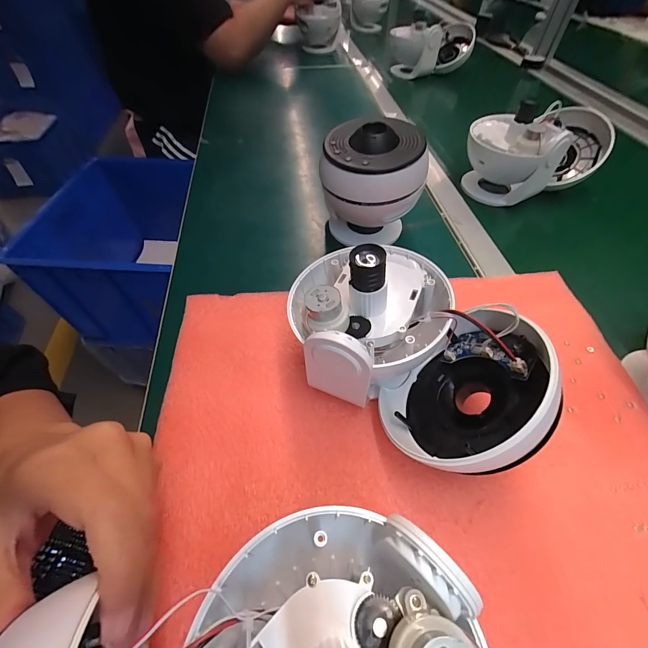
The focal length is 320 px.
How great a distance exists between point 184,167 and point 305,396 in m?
0.83

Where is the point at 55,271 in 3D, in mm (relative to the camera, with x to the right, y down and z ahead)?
(-525, -103, 628)

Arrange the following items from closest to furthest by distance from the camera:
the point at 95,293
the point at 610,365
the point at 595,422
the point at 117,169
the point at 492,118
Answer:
the point at 595,422 < the point at 610,365 < the point at 492,118 < the point at 95,293 < the point at 117,169

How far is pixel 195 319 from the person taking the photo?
31.8 cm

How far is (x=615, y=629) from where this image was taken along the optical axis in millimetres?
183

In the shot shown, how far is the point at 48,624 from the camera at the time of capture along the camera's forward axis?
0.10 meters

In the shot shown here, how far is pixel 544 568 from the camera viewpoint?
0.20 metres

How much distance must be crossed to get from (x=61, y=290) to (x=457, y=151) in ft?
3.57

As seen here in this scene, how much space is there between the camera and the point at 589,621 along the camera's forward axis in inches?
7.26

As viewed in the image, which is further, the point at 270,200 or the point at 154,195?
the point at 154,195

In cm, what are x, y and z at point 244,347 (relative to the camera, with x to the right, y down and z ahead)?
(-7.4, 2.2, 29.6)

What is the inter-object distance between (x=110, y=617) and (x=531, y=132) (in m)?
0.53

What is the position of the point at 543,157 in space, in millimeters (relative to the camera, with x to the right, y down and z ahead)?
(264, -200, 388)

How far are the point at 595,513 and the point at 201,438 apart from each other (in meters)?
0.28

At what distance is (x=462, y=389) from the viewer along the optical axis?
24.4cm

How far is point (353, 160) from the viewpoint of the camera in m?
0.32

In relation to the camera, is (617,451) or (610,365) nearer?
(617,451)

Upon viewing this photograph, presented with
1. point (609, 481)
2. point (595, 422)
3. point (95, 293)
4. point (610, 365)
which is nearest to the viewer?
point (609, 481)

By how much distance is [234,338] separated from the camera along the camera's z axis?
0.987ft

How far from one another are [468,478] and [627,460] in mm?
123

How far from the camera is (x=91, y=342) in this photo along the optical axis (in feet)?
2.66

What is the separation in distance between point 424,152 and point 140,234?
0.98 m
